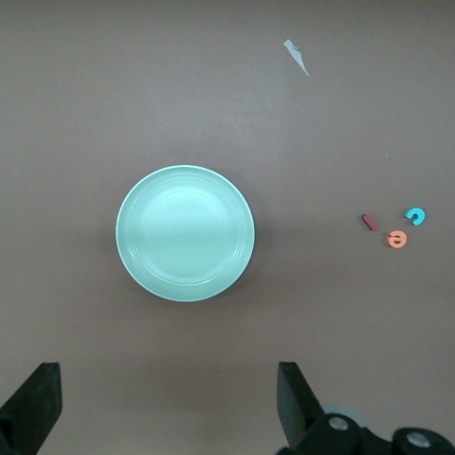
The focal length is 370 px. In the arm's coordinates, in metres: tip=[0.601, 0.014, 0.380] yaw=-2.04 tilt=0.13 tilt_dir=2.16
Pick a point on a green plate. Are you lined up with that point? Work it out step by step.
Green plate: pixel (185, 223)
Spot straight below the gripper: (203, 221)
Error right in the picture ≈ -0.026 m
Error up in the picture ≈ -0.002 m
Picture right, in the arm's axes = (cos(yaw), sin(yaw)) = (cos(-2.04), sin(-2.04)) = (-0.452, -0.892)
Picture up, in the arm's axes = (-sin(yaw), cos(yaw)) = (0.892, -0.452)
Move = error right × picture right + error up × picture up = -0.026 × (-0.452, -0.892) + (-0.002) × (0.892, -0.452) = (0.010, 0.024) m
New position = tip + move = (0.601, 0.014) + (0.010, 0.024) = (0.611, 0.038) m
Distance to move = √(0.010² + 0.024²) = 0.026 m
Lined up (within 0.02 m)? 0.026 ≥ 0.02, so no
